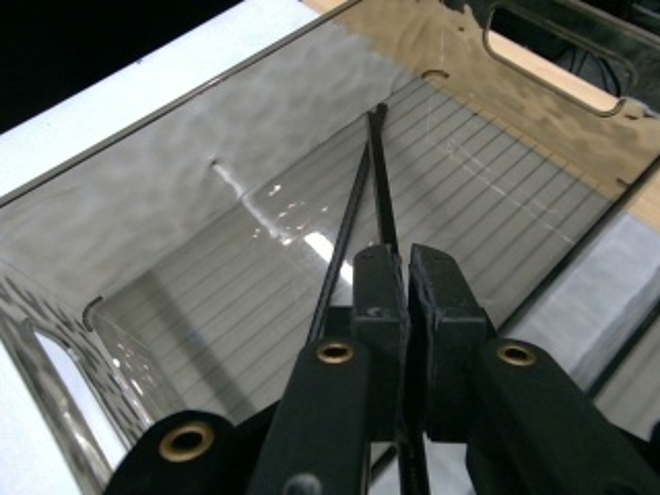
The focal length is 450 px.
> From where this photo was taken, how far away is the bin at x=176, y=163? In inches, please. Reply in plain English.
The bin at x=176, y=163 has a depth from the camera of 8.2 inches.
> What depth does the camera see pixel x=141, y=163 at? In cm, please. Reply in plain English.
Pixel x=141, y=163 appears at a camera distance of 19.5 centimetres.
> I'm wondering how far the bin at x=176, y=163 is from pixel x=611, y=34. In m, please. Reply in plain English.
The vector from pixel x=611, y=34 to the bin at x=176, y=163 has a length of 0.203 metres.
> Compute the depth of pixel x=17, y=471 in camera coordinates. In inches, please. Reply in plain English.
The z-distance from the camera to pixel x=17, y=471 is 7.7 inches.
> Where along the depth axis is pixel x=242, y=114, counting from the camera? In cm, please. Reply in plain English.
From where the picture was taken, pixel x=242, y=114 is about 21.5 centimetres away.
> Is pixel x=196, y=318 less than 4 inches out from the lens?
no
